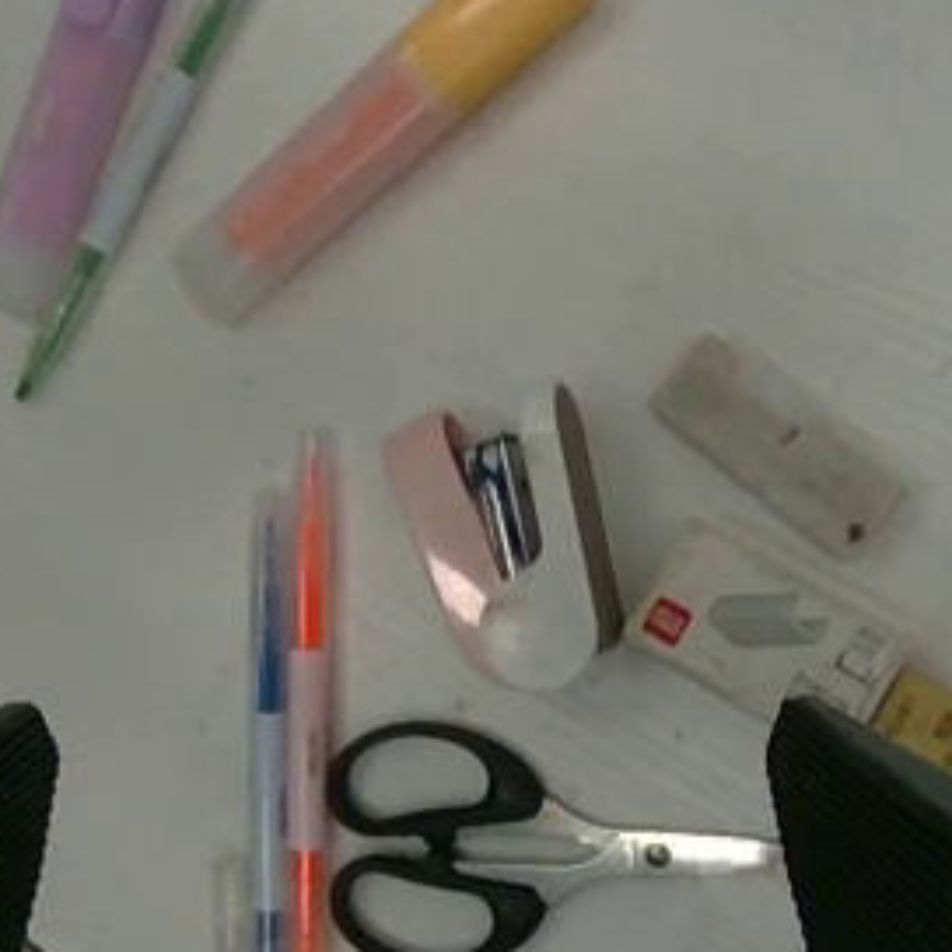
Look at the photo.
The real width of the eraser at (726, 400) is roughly 2.2 cm.
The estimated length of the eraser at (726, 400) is 5.3 cm.
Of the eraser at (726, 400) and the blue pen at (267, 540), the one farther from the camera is the blue pen.
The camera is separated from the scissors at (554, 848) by 31.5 cm.
